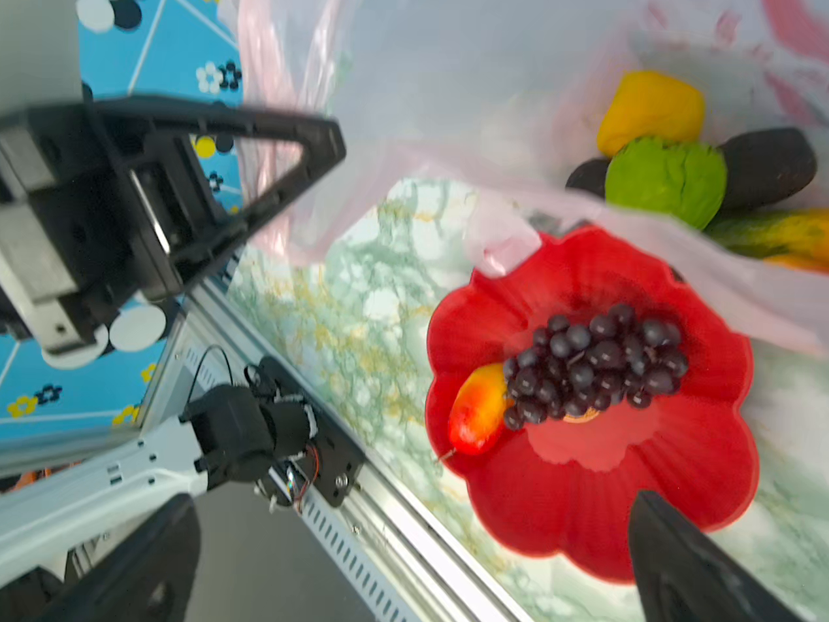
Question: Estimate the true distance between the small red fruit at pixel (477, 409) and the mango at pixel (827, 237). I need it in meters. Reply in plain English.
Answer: They're about 0.261 m apart.

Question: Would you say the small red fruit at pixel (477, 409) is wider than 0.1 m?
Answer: No.

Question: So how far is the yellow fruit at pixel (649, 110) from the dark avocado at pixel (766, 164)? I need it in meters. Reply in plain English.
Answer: The distance is about 0.080 m.

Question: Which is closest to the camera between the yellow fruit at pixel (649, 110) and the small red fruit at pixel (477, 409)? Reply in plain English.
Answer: The nearer one is the yellow fruit.

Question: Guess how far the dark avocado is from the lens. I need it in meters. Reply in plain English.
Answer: It's 0.289 m away.

